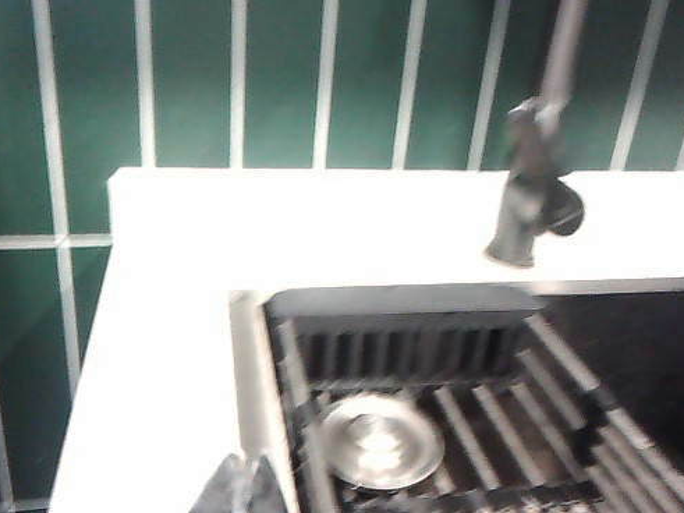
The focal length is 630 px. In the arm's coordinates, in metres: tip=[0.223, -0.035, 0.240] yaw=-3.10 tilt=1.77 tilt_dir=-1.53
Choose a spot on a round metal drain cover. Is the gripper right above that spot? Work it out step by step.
Round metal drain cover: at (378, 441)
Going straight down, the gripper lands: below the image
Gap right in the image: about 0.059 m
Gap up in the image: about 0.276 m
Image right, in the arm's axes = (cos(yaw), sin(yaw)) = (cos(-3.10), sin(-3.10)) = (-0.999, -0.042)
Image up, in the arm's axes = (-sin(yaw), cos(yaw)) = (0.042, -0.999)
Move = gap right * image right + gap up * image up = 0.059 * (-0.999, -0.042) + 0.276 * (0.042, -0.999) = (-0.047, -0.278) m
Goal = tip + move = (0.223, -0.035) + (-0.047, -0.278) = (0.176, -0.313) m
Distance to move = sqrt((-0.047)^2 + (-0.278)^2) = 0.282 m
Lined up (within 0.02 m)? 0.282 >= 0.02, so no
